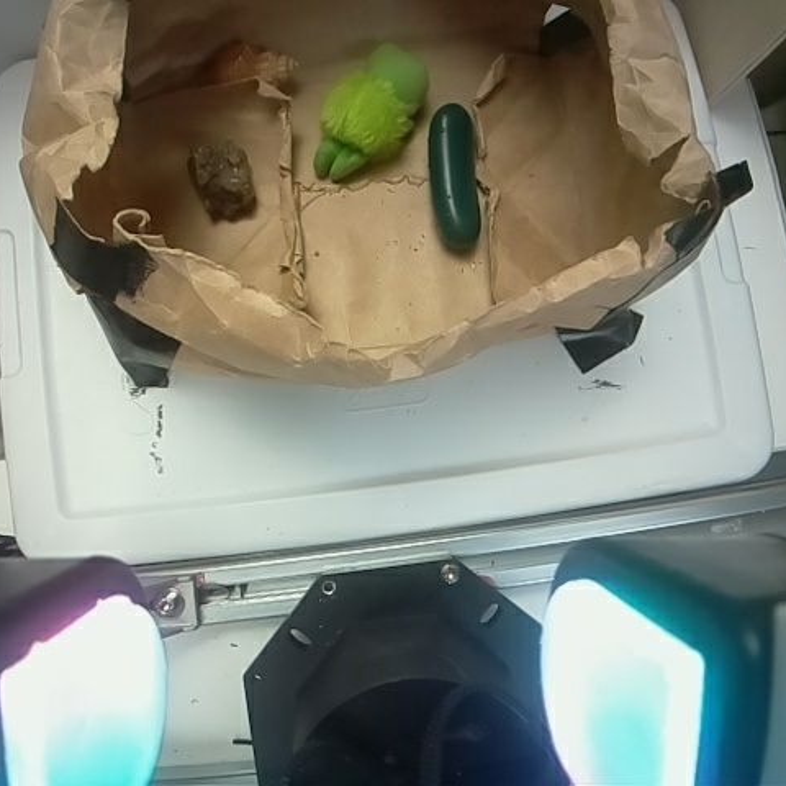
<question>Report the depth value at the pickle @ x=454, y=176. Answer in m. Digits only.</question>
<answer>0.275</answer>
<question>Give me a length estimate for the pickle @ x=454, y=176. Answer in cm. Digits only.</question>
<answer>7.7</answer>
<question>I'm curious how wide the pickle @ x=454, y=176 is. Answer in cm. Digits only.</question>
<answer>2.4</answer>
